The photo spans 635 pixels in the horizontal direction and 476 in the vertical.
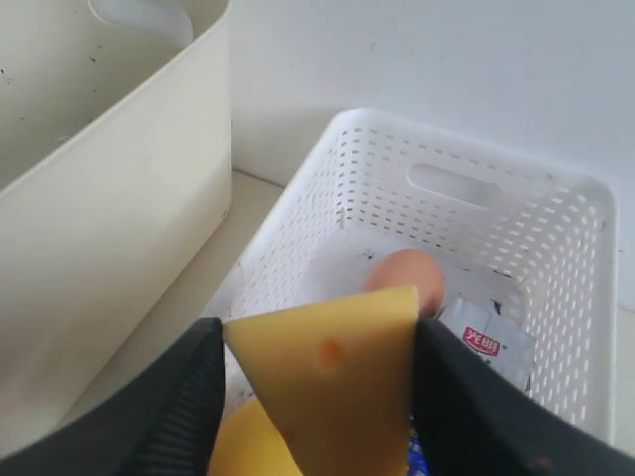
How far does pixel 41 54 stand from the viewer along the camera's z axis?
1.053 feet

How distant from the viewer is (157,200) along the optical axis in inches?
9.01

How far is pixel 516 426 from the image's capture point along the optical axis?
7.3cm

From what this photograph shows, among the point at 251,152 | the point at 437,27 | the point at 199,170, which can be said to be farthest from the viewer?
the point at 251,152

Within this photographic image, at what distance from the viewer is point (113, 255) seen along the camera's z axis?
214 mm

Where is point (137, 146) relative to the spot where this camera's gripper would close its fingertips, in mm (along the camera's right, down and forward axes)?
(-70, -61, 76)

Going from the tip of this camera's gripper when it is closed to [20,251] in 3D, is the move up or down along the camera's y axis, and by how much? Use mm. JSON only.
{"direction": "up", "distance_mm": 21}

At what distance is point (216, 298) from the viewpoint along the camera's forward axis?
0.612ft

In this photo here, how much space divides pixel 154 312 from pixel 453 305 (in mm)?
164

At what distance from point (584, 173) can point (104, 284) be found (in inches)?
9.27

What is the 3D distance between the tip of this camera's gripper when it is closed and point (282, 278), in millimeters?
134

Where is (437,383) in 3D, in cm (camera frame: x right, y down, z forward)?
(2.4, 3.3, 9.8)

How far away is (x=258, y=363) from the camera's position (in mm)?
106

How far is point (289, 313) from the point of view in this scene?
10.6 centimetres

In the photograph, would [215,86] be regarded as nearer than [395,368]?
No

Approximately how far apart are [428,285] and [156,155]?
0.489 feet

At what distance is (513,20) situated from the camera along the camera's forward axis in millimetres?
213

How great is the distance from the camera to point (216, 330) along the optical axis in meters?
0.108

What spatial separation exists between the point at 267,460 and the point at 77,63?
28.4cm

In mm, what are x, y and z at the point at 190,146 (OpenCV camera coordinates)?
(-61, -35, 238)

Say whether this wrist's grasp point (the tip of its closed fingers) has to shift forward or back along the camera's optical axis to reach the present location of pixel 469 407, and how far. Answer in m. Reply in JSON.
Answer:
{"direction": "back", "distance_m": 0.039}

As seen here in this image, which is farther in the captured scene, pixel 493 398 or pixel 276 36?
pixel 276 36

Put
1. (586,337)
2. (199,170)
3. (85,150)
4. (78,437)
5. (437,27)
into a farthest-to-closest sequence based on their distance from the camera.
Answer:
(199,170), (437,27), (586,337), (85,150), (78,437)

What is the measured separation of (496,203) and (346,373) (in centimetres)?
19.6

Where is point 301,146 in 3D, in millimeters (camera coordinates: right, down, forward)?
(-9, -47, 316)

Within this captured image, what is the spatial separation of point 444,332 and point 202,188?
193 millimetres

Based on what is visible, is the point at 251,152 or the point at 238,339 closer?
the point at 238,339
